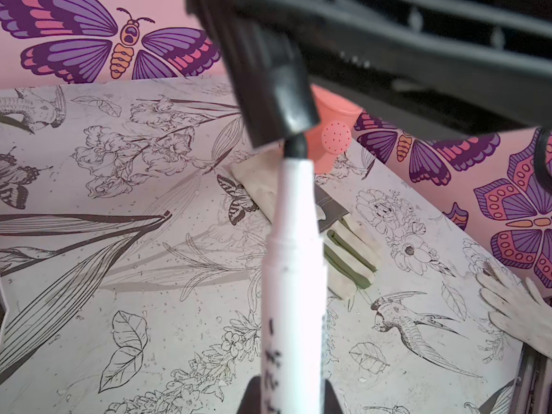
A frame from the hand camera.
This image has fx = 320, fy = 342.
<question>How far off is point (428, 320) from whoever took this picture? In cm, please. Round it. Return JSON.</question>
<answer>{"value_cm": 42}</answer>
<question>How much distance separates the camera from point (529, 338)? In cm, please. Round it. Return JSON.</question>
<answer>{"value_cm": 46}</answer>
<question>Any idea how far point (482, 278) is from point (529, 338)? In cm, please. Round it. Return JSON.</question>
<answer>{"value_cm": 10}</answer>
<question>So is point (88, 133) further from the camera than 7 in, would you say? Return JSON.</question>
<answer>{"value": true}</answer>
